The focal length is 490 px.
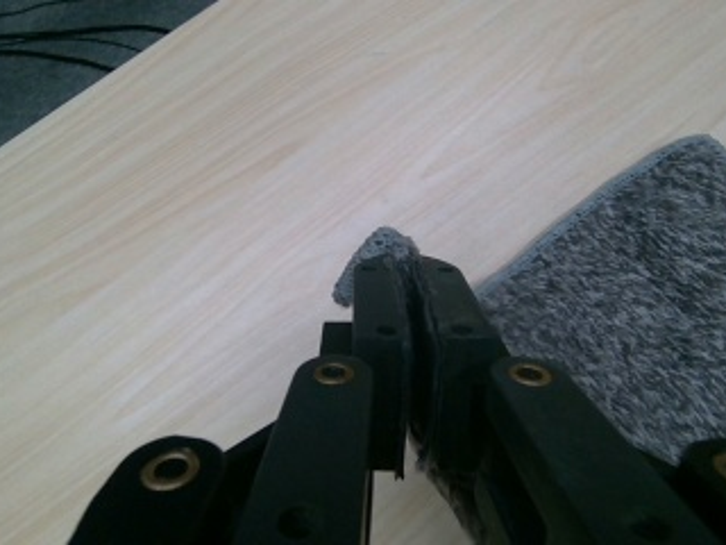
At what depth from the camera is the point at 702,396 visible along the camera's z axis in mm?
186

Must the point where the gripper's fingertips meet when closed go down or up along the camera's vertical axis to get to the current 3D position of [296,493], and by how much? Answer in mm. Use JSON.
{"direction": "down", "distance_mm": 17}

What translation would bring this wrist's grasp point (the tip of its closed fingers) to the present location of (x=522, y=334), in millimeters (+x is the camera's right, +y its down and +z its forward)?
(55, 19, 87)

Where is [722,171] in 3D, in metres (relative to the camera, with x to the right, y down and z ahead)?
(0.154, -0.043, 0.210)

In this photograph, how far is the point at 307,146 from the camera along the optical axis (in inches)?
9.72

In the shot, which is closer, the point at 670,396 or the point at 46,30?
the point at 670,396

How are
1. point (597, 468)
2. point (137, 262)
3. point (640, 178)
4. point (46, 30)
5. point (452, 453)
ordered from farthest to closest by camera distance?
point (46, 30) > point (137, 262) > point (640, 178) > point (452, 453) > point (597, 468)

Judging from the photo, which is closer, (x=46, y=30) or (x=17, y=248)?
(x=17, y=248)

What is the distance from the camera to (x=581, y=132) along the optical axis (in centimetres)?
22.9

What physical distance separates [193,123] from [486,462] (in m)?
0.240

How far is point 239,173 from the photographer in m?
0.247

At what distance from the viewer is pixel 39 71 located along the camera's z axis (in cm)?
120.2

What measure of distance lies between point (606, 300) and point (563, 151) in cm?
7.3

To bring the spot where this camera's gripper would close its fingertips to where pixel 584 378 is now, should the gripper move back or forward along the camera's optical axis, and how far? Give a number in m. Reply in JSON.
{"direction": "forward", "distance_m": 0.080}

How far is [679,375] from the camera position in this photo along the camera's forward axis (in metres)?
0.190

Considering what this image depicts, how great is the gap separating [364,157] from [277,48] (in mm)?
88

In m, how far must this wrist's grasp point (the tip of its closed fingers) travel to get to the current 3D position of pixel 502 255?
0.116

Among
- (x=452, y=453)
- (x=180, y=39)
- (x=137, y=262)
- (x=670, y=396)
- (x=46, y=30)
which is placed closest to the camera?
(x=452, y=453)

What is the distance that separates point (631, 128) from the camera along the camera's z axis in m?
0.226

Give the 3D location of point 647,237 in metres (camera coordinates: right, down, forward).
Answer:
(0.120, -0.015, 0.207)

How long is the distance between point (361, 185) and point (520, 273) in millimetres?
84

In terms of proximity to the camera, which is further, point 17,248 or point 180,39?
point 180,39

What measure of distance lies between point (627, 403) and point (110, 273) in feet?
0.775

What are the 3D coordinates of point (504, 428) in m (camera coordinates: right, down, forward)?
(0.020, 0.021, 0.068)

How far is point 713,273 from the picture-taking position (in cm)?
19.8

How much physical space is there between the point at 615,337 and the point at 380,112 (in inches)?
5.90

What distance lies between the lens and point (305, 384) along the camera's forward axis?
71 millimetres
